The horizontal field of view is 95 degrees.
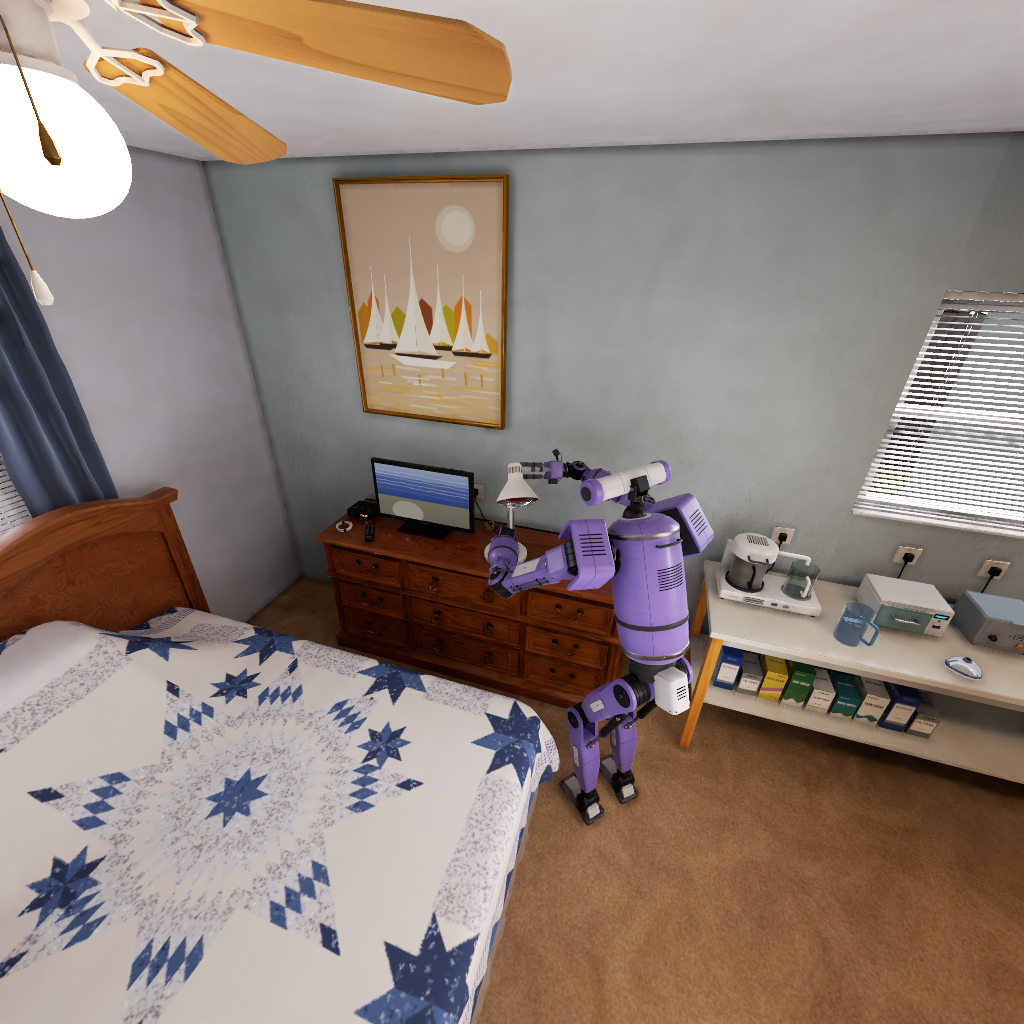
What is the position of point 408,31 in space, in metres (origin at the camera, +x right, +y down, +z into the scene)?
(-0.096, -0.446, 0.429)

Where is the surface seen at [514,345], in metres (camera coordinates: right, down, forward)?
(0.012, -0.774, 2.148)

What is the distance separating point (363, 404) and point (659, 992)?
2.684 m

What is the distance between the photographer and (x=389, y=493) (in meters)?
2.449

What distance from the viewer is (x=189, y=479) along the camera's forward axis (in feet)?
7.920

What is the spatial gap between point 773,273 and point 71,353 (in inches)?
108.36

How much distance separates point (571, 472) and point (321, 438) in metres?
1.576

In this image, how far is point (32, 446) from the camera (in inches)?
68.09

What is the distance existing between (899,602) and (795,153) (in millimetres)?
1711

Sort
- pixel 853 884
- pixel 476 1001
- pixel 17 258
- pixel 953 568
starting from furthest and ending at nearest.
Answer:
pixel 953 568, pixel 853 884, pixel 17 258, pixel 476 1001

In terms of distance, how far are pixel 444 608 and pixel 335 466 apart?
1.138 m

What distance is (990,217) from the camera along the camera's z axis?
1.496 meters

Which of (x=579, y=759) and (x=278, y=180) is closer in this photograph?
(x=579, y=759)

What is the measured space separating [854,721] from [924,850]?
50.1 cm

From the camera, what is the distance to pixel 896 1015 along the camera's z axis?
146.0 cm

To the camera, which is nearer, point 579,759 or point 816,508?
point 579,759

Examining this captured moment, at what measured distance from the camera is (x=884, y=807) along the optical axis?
202.2cm

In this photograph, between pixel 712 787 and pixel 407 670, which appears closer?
pixel 407 670

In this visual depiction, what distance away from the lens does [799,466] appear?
2.011m

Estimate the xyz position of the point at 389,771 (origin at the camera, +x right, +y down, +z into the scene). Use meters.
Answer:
(-0.405, 0.858, 1.529)

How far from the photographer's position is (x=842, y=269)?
1.667 m

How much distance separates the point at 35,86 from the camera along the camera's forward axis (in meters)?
0.459

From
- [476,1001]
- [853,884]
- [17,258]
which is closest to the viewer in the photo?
[476,1001]
